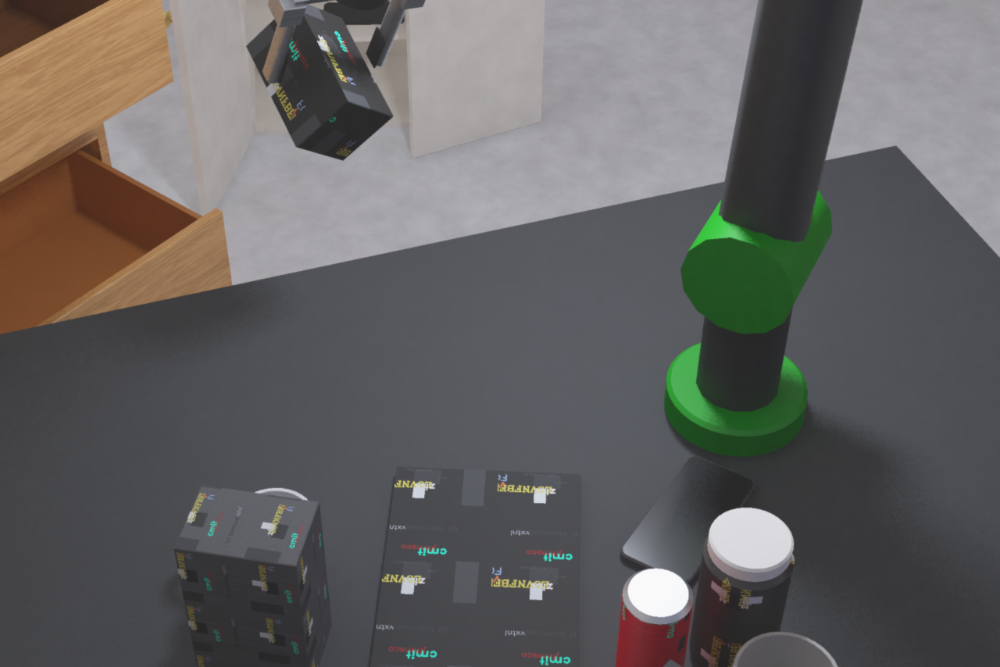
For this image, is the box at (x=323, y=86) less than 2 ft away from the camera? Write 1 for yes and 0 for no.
0
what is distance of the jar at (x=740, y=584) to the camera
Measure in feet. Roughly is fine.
4 ft
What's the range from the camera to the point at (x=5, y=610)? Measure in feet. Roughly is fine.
4 ft
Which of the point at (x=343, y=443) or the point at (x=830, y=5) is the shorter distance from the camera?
the point at (x=830, y=5)
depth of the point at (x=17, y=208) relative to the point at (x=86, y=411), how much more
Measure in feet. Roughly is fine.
2 ft
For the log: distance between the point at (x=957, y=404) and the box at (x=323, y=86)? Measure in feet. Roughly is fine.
2 ft
